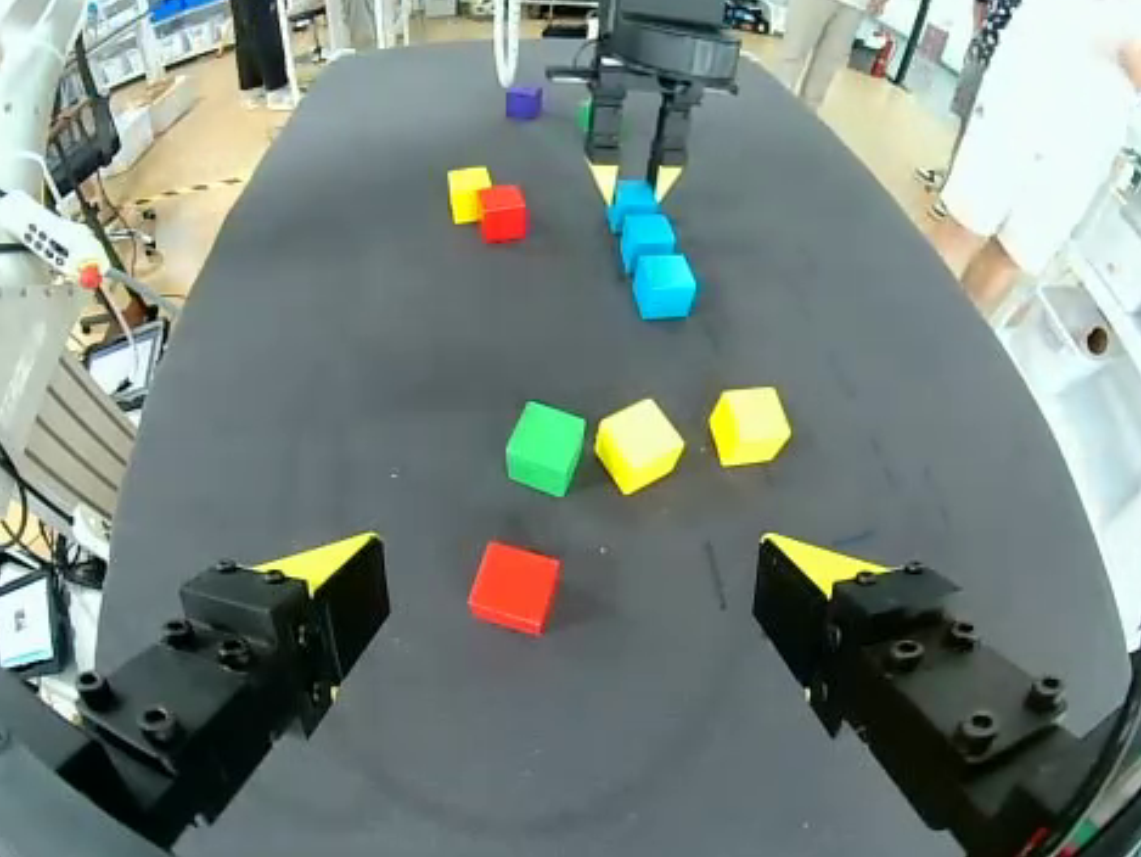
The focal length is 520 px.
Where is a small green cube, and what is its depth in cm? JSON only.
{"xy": [543, 446], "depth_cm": 23.1}
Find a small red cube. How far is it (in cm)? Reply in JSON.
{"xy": [516, 587], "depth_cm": 19.0}
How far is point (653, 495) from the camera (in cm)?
25.4
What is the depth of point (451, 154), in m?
0.438
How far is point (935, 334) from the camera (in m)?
0.351
